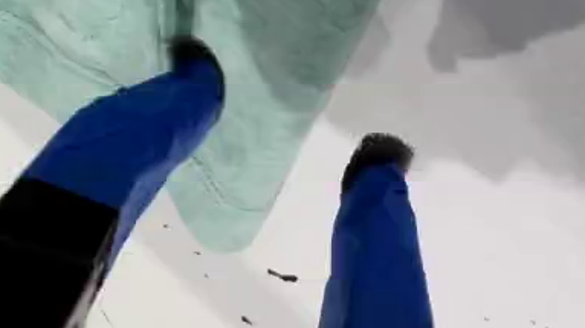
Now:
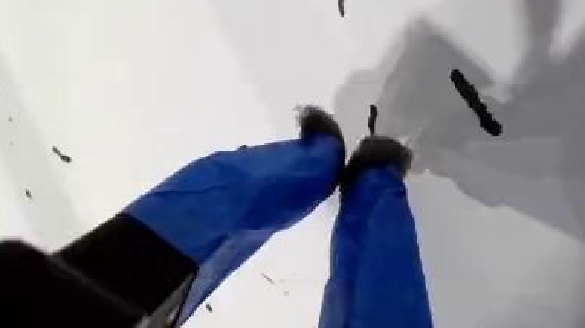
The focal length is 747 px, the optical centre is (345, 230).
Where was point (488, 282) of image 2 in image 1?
out of view
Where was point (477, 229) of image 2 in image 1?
out of view
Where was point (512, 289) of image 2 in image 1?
out of view
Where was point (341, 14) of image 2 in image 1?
out of view
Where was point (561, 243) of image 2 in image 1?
out of view
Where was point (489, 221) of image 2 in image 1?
out of view
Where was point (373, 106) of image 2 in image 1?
out of view
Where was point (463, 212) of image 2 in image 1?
out of view
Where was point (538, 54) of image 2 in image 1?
out of view
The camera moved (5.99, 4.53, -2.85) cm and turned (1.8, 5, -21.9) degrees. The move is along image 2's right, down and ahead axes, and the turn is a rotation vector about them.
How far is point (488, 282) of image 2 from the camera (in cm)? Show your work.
Same point in image 1: out of view, so can't triangulate
Estimated depth ~ 16.4 cm
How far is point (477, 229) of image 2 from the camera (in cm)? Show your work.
Same point in image 1: out of view, so can't triangulate
Estimated depth ~ 16.1 cm
